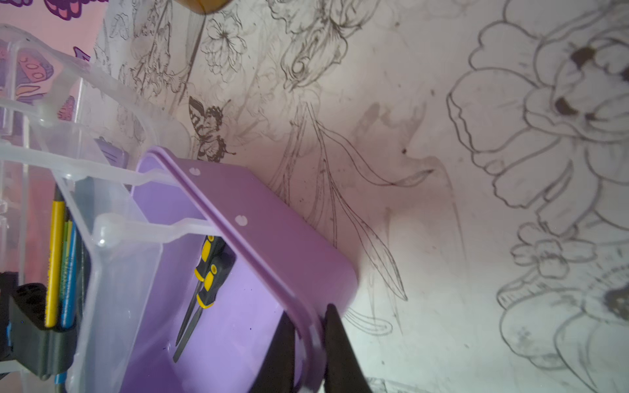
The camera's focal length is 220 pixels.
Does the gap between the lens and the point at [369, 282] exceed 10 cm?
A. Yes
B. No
A
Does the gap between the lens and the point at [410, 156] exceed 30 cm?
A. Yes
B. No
B
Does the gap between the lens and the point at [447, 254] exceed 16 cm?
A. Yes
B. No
B
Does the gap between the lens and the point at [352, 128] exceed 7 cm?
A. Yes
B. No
A
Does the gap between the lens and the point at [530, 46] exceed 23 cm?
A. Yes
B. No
B
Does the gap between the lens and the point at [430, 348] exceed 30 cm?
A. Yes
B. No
B
